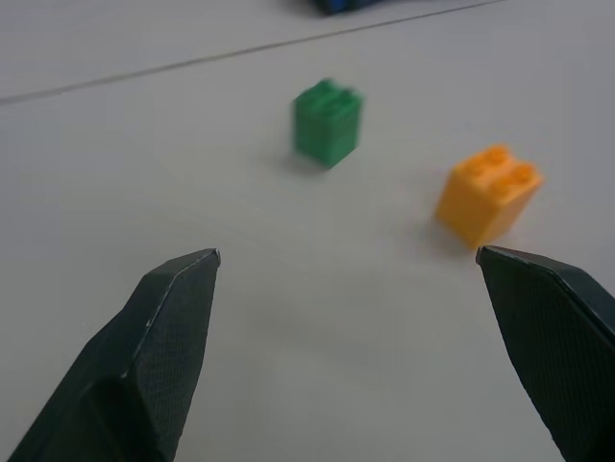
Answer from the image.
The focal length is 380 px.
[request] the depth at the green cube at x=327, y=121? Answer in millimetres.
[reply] Around 193 millimetres
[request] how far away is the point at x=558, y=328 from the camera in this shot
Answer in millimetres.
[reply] Around 69 millimetres
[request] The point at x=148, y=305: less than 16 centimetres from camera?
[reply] Yes
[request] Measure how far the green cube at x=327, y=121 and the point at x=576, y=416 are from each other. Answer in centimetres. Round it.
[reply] Around 16 centimetres
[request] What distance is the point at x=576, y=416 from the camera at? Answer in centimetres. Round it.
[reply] Around 6 centimetres
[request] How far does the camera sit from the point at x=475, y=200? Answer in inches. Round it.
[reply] Around 6 inches
